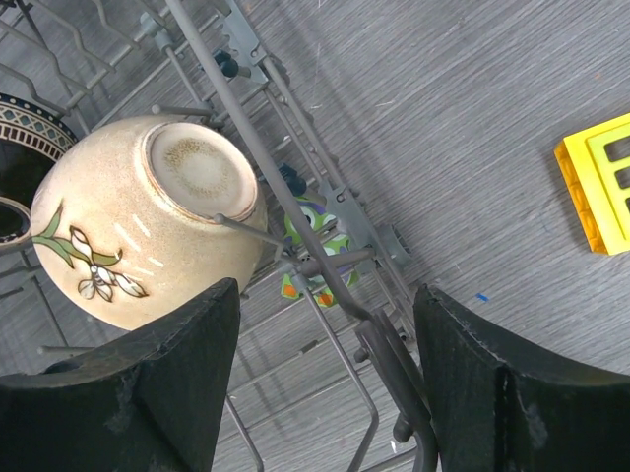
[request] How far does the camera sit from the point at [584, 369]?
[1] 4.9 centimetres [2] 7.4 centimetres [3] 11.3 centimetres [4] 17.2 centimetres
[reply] [2]
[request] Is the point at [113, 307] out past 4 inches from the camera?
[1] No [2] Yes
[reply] [2]
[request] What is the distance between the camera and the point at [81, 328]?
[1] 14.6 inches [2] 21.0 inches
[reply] [1]
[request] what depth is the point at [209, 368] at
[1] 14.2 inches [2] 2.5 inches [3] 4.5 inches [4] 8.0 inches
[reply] [3]
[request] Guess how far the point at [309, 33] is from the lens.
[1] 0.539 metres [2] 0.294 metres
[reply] [2]
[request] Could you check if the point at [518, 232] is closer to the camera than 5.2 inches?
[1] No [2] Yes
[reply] [1]
